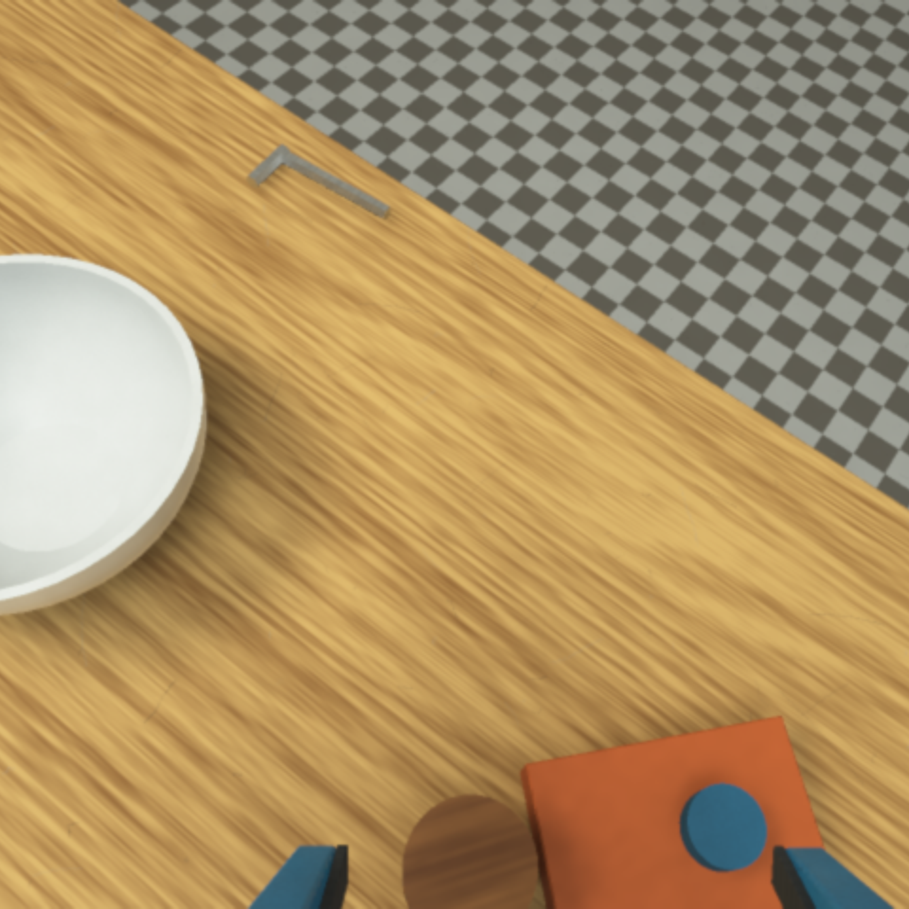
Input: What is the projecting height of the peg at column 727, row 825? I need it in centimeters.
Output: around 0.7cm
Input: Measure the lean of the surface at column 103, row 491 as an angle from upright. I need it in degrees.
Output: around 90 deg
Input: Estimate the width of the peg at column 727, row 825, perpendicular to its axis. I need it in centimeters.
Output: around 1.9cm
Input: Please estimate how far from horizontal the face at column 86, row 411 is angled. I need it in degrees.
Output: around 34 deg
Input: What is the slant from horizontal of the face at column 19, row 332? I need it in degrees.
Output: around 57 deg
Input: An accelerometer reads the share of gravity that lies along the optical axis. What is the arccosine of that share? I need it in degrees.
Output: around 28 deg
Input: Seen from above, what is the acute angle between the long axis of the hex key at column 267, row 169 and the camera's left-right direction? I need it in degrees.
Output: around 33 deg
